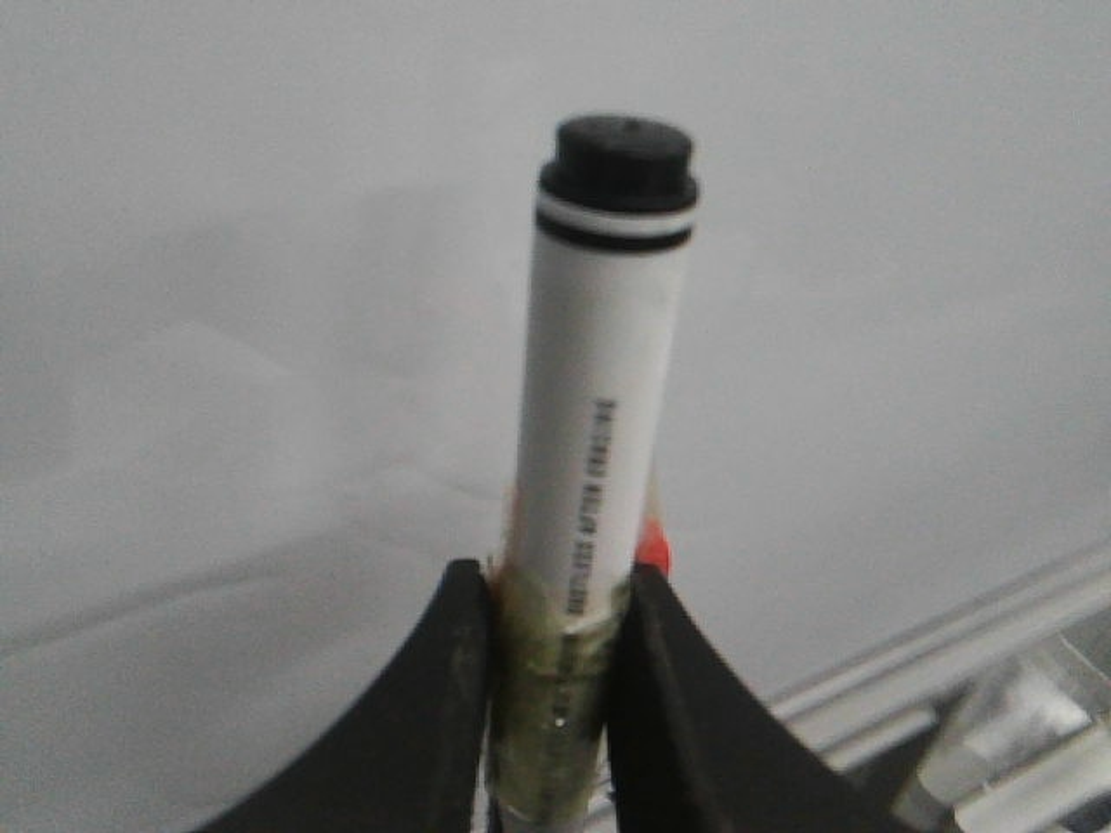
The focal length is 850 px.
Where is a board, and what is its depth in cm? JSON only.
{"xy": [228, 261], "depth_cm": 12.8}
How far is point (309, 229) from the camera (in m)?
0.131
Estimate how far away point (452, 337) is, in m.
0.156
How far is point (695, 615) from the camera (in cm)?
25.3
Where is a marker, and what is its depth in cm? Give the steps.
Position in the image: (599, 384)
Opposite edges: (517, 469), (649, 483)
Span in the image = sqrt((649 - 517)^2 + (483 - 469)^2) = 133 px
Actual span ≈ 1.4 cm
Depth = focal length * actual span / span in the image = 850 * 1.4 / 133 = 8.9 cm
